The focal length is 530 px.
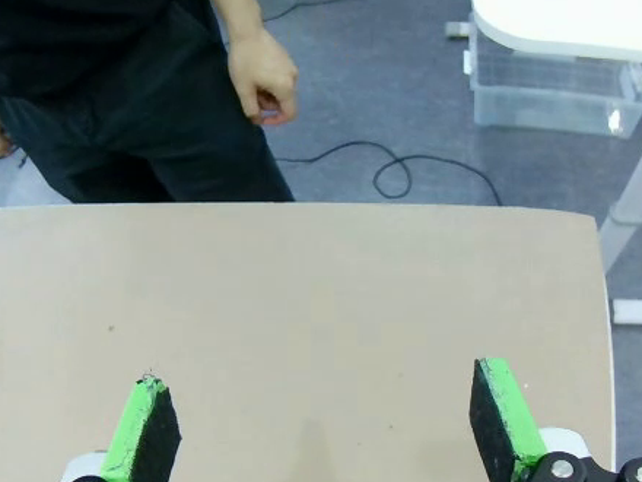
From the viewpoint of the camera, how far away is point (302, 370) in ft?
0.973

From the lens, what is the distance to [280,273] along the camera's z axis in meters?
0.337

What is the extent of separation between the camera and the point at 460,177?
4.384 ft

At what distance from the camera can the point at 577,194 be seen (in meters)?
1.238

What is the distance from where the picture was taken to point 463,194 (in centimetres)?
130.7

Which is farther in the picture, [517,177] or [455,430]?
[517,177]

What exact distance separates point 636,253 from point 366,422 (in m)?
1.206

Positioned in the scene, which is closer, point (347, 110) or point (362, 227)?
point (362, 227)

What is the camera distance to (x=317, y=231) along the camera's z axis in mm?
351

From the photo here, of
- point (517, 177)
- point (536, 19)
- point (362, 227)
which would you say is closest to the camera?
point (362, 227)

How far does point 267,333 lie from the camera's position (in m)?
0.314

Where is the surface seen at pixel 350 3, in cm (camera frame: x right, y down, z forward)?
(10.6, -89.1, 185.3)

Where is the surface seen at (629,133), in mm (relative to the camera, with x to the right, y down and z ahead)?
(862, -310, 1293)

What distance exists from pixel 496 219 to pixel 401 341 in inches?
4.12

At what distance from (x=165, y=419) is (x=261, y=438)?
16.7 centimetres

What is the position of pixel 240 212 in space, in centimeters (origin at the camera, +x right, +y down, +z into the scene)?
(-5.7, -2.0, 37.2)

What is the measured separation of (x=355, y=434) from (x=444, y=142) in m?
1.240

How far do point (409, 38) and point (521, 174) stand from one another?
2.191 feet

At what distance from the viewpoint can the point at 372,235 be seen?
341 millimetres

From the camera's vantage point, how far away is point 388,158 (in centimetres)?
141.5

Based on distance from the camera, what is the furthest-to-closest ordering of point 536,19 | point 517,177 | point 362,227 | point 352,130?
point 352,130
point 517,177
point 536,19
point 362,227

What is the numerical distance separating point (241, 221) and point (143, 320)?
96 millimetres

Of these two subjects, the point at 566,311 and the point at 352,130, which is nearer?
the point at 566,311
